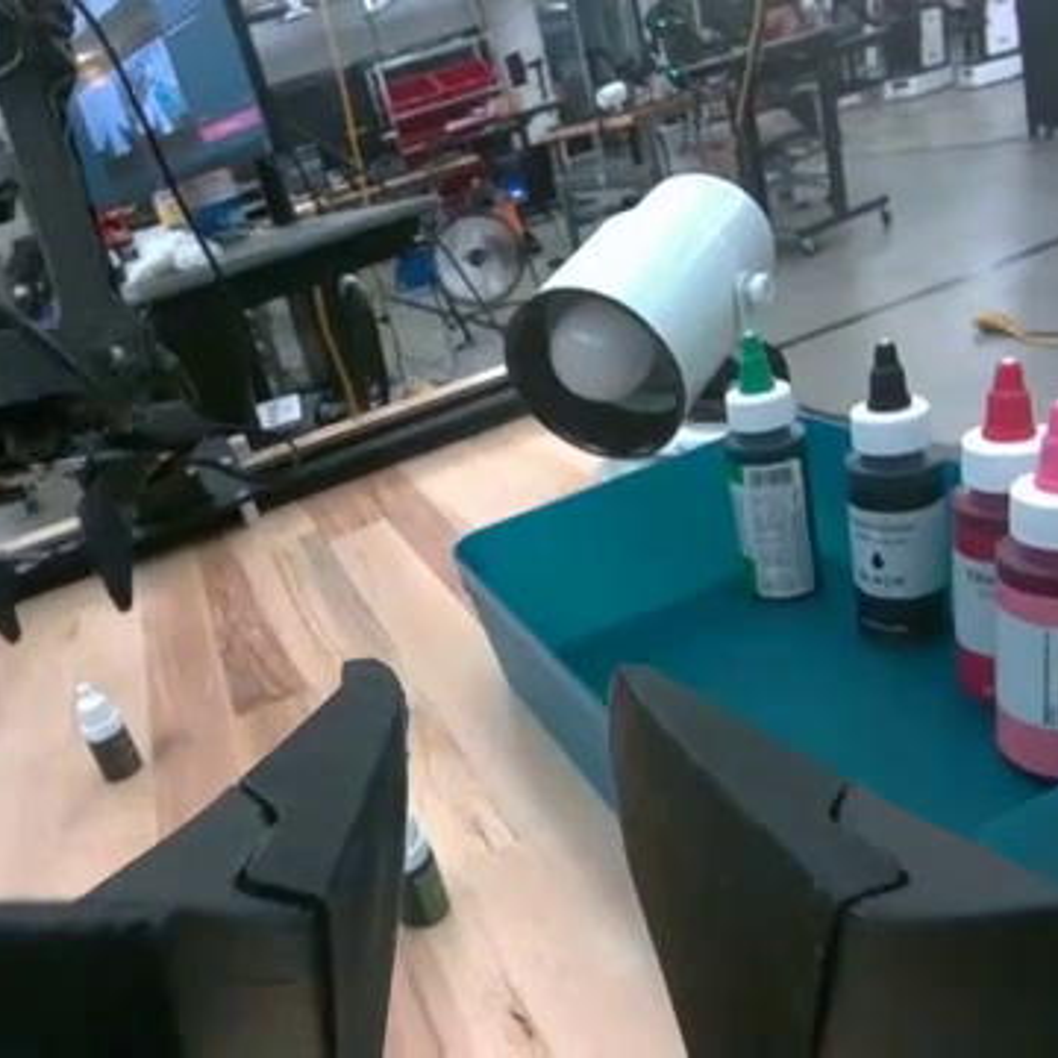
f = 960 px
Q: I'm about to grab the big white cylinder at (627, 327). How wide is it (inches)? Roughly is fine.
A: Approx. 4 in.
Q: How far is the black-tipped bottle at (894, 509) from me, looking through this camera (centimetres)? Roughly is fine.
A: Approx. 36 cm.
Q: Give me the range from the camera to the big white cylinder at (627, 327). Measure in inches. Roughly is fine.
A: Approx. 21 in.
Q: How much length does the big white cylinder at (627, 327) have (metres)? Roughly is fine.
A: Approx. 0.18 m.
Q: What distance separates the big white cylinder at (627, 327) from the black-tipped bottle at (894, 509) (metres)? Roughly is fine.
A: Approx. 0.20 m.
